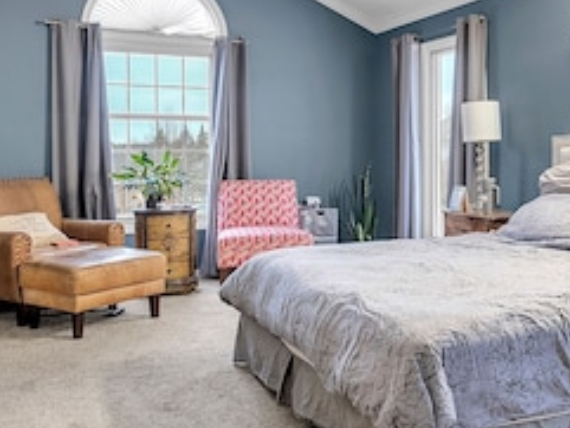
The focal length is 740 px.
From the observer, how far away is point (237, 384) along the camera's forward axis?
12.0 ft

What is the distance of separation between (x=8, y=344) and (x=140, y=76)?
2.87m

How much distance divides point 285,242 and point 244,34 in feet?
6.68

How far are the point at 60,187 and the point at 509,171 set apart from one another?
11.6 feet

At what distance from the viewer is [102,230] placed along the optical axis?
18.4 ft

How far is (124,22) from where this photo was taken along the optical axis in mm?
6634

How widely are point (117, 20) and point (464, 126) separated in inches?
128

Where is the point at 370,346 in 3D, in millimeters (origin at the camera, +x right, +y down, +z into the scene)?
(277, 415, 2354)

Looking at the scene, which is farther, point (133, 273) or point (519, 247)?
point (133, 273)

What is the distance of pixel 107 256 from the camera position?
494 centimetres

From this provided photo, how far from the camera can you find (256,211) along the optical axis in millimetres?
6599

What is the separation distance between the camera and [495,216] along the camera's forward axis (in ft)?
16.0

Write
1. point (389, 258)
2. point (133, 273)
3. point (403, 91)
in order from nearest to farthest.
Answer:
point (389, 258), point (133, 273), point (403, 91)

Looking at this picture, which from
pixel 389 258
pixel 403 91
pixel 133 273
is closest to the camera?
pixel 389 258

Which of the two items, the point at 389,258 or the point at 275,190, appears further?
the point at 275,190

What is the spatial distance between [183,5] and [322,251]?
3.82 metres

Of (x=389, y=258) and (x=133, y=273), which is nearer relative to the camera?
(x=389, y=258)

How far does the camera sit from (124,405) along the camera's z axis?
3.44 meters

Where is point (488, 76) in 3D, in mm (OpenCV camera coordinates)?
(1540, -1036, 5403)

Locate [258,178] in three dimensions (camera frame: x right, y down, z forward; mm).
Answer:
(-203, -333, 6943)

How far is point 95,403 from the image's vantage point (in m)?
3.50

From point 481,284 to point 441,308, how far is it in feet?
1.48

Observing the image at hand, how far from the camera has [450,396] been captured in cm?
214
